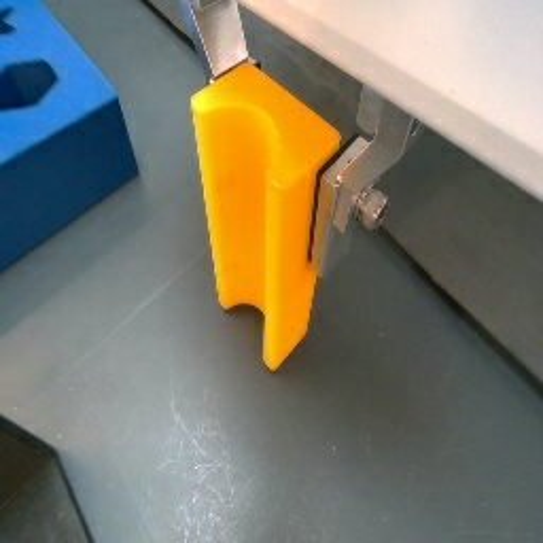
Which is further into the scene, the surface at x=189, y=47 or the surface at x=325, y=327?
The surface at x=189, y=47.
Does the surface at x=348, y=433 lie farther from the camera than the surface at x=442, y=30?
Yes.
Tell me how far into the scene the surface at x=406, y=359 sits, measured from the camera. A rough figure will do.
~19 cm.
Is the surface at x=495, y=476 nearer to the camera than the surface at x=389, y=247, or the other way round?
The surface at x=495, y=476.
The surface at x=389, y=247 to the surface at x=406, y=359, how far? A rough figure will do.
~6 cm.
